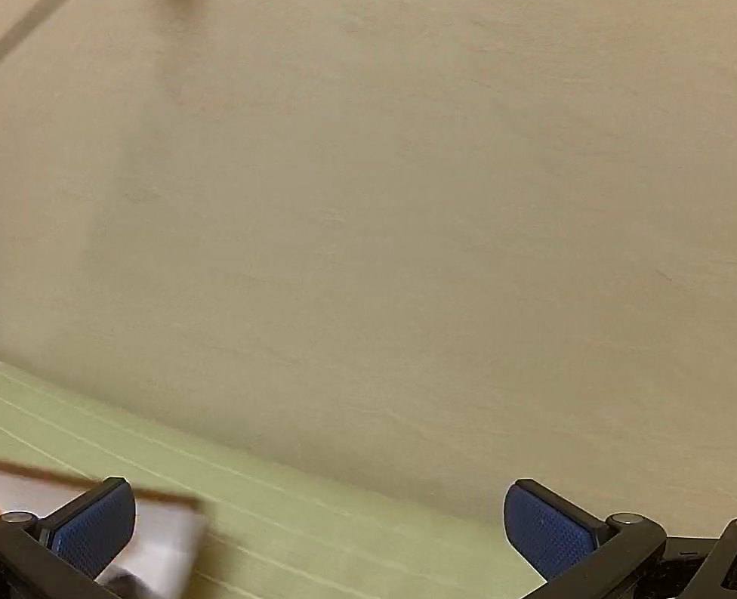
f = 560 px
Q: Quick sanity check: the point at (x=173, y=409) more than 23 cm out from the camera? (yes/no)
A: Yes
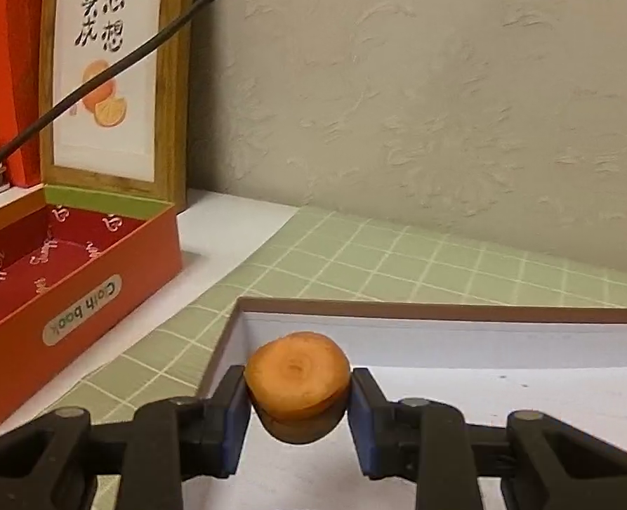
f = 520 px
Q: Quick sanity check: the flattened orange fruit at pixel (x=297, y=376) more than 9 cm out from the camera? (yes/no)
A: Yes
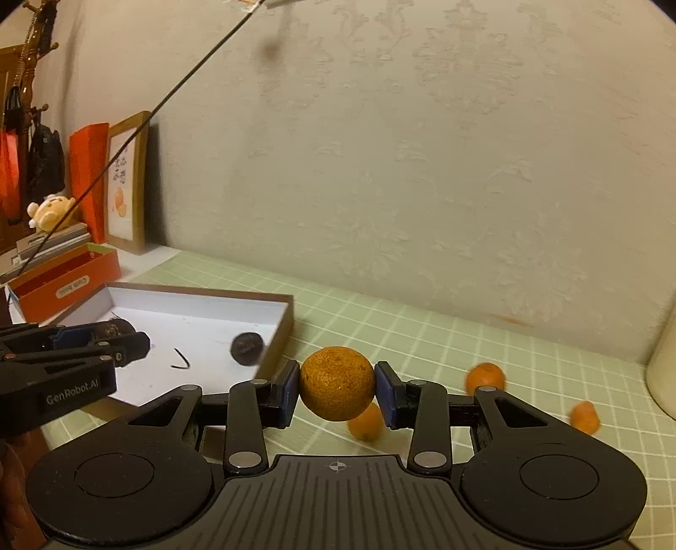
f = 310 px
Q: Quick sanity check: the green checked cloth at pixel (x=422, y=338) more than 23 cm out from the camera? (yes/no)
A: Yes
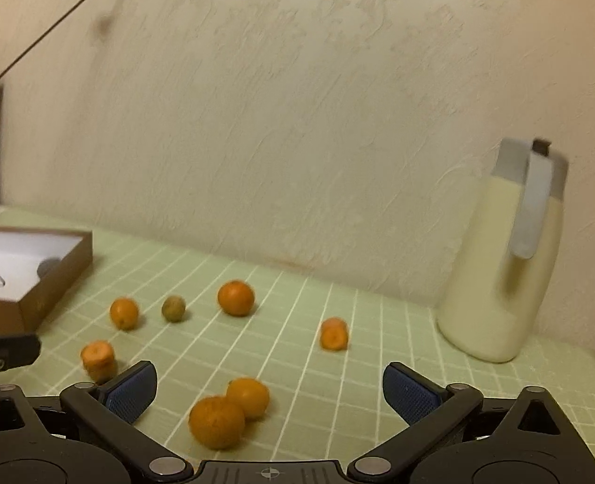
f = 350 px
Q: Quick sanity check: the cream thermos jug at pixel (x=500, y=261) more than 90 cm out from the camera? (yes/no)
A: No
